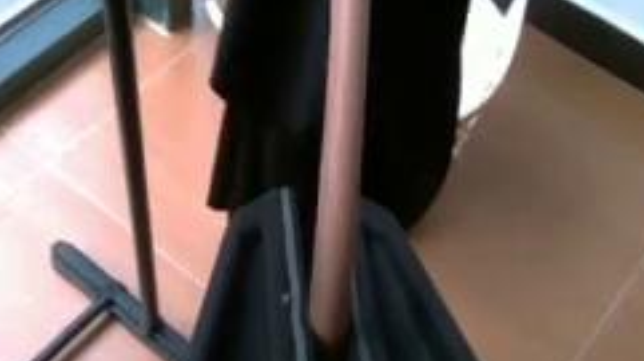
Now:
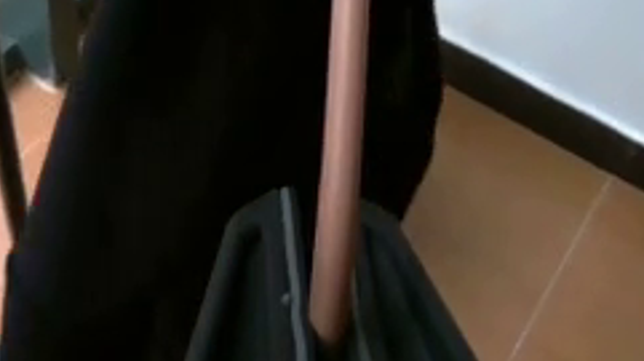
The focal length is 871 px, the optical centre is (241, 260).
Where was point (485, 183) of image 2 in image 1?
[590, 140]
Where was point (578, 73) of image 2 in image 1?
out of view
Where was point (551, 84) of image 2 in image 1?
out of view
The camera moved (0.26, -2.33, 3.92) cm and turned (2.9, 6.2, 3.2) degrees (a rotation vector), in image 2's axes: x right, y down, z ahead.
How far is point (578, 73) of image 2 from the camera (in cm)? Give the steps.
Same point in image 1: out of view, so can't triangulate
Estimated depth ~ 140.7 cm
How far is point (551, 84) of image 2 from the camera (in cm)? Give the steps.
Same point in image 1: out of view, so can't triangulate
Estimated depth ~ 144.9 cm
